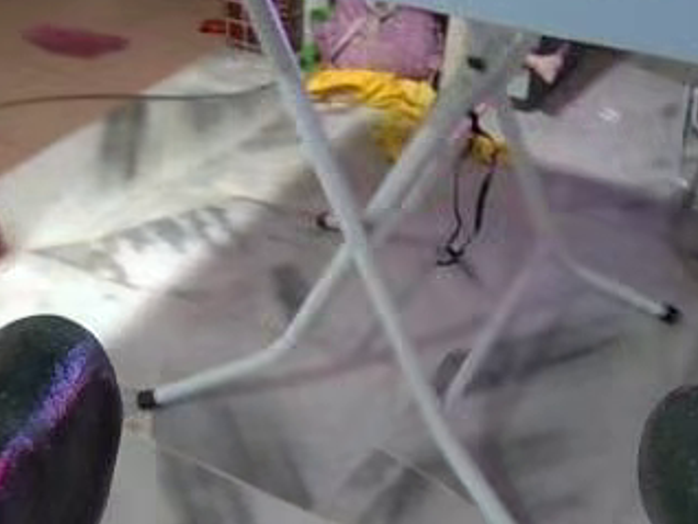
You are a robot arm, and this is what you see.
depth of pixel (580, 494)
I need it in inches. 43.0 in
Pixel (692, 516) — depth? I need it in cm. 9.5 cm
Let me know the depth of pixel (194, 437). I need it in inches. 45.9 in
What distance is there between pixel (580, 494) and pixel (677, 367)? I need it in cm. 28.9 cm
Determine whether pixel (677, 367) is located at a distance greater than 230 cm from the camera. No
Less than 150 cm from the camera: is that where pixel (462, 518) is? Yes
